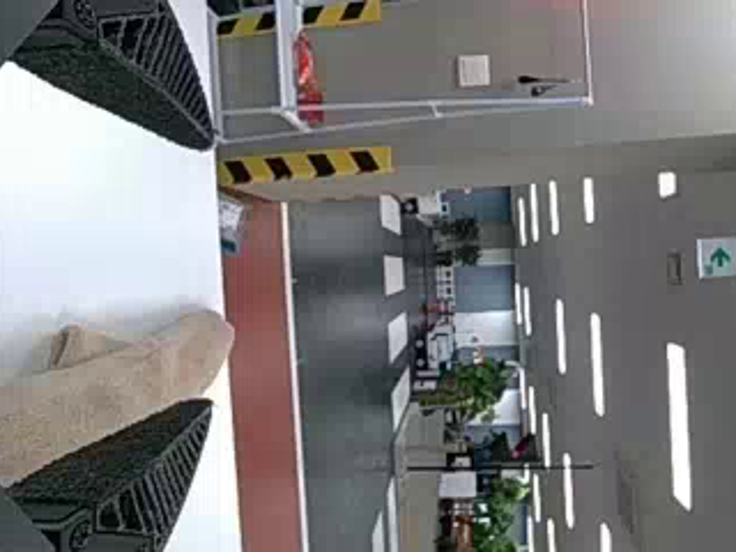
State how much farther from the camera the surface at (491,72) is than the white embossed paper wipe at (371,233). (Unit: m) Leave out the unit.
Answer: Not visible
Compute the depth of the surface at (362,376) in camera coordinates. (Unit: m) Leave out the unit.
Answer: 5.15
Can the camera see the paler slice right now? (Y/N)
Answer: N
